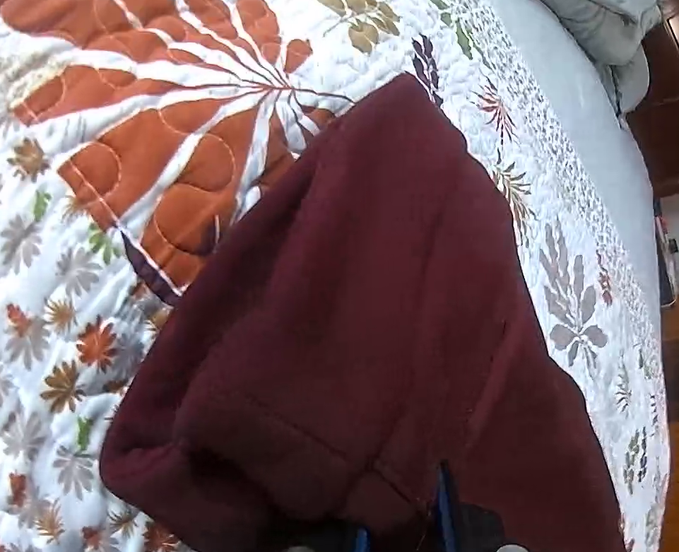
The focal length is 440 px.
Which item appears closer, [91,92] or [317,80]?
[91,92]

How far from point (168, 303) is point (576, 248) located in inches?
18.98

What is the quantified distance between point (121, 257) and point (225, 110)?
0.220 feet

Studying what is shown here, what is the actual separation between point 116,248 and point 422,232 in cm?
9.6

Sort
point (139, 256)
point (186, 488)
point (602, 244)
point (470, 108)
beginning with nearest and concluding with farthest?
point (186, 488)
point (139, 256)
point (470, 108)
point (602, 244)

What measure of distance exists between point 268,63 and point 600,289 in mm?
488

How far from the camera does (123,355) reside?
113mm

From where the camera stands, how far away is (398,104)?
155 millimetres

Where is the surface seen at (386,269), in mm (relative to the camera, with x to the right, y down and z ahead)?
(14, -2, 129)

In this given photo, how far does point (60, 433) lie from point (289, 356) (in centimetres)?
6.8

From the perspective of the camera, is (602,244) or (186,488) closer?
(186,488)

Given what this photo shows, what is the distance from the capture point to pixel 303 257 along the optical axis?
0.11 metres

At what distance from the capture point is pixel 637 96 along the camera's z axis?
3.757 feet

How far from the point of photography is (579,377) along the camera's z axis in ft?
1.19

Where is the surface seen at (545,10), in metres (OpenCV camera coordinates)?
(0.448, -0.672, 0.823)

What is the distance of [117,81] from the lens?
0.12 metres

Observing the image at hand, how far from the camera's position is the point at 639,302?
0.67 meters

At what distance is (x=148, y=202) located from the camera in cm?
12.3

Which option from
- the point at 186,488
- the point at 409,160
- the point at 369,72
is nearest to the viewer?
the point at 186,488

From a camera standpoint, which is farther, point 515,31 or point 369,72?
point 515,31

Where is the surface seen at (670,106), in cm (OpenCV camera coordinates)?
(133.0, -81.7, 135.3)

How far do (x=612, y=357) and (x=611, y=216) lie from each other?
1.225 feet

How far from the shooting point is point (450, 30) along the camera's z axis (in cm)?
38.6
